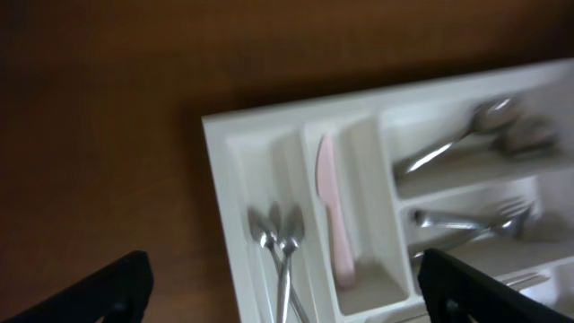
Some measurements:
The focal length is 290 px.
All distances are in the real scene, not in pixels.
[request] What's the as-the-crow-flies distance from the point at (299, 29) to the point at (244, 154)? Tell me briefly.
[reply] They're about 16.5 centimetres apart.
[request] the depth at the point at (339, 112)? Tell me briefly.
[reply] The point at (339, 112) sits about 29.8 centimetres away.
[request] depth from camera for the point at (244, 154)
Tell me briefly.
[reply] Around 32.9 centimetres.
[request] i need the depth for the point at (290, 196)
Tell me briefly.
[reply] The depth is 33.3 centimetres.
